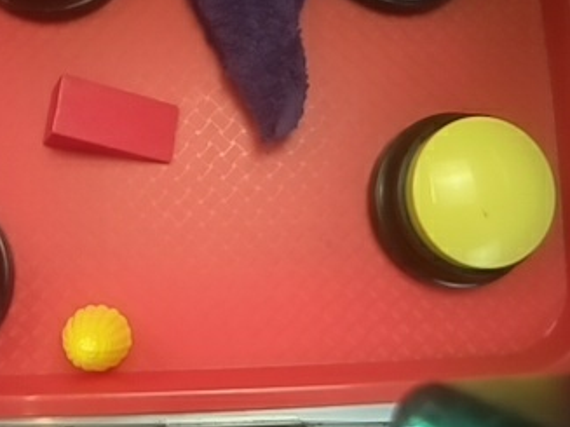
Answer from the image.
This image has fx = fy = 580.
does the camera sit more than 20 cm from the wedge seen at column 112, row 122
Yep
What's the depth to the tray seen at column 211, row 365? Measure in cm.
I'd estimate 27.5 cm.
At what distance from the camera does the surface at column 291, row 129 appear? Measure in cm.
28.6 cm, roughly.
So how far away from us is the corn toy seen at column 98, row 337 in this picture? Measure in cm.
The depth is 24.6 cm.
